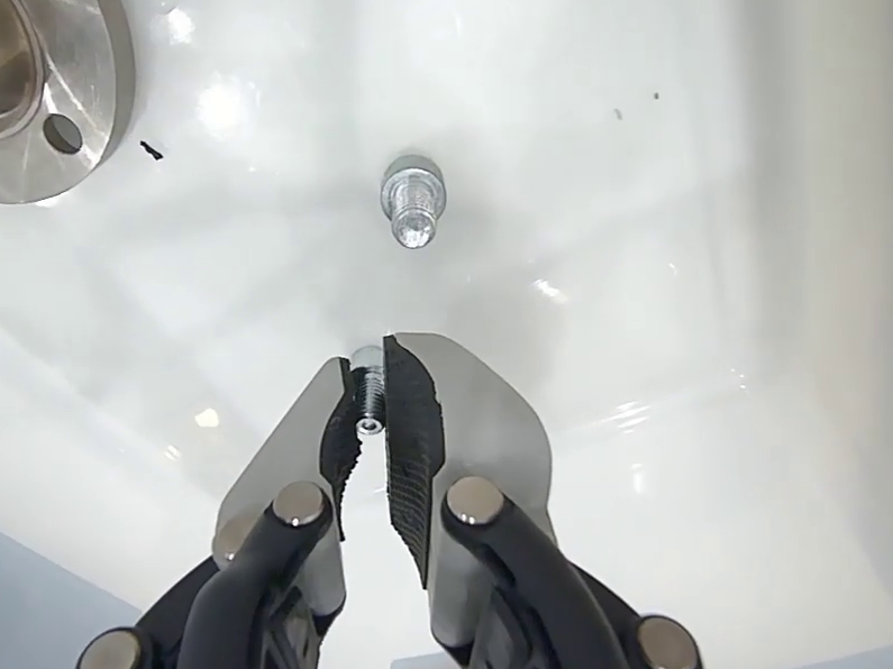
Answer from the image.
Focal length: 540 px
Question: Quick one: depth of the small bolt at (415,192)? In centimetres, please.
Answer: 10.5 centimetres

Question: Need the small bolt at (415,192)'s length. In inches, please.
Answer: 0.7 inches

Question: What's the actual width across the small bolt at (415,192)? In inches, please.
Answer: 0.5 inches

